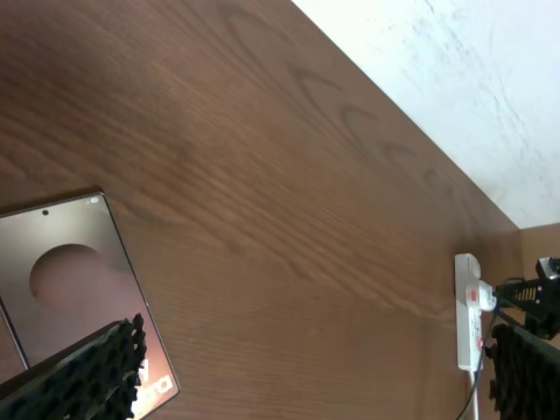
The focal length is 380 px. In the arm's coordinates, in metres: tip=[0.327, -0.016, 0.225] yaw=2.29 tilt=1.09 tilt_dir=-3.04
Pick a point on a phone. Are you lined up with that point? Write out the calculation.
Phone: at (49, 246)
Going straight down, the gripper lands at: (54, 342)
Gap right in the image ≈ -0.018 m
Gap up in the image ≈ 0.058 m
Image right, in the arm's axes = (cos(yaw), sin(yaw)) = (cos(2.29), sin(2.29)) = (-0.659, 0.752)
Image up, in the arm's axes = (-sin(yaw), cos(yaw)) = (-0.752, -0.659)
Move = gap right × image right + gap up × image up = -0.018 × (-0.659, 0.752) + 0.058 × (-0.752, -0.659) = (-0.032, -0.052) m
New position = tip + move = (0.327, -0.016) + (-0.032, -0.052) = (0.295, -0.068) m
Length of the move = √((-0.032)² + (-0.052)²) = 0.061 m
Lined up (within 0.02 m)? 0.061 ≥ 0.02, so no
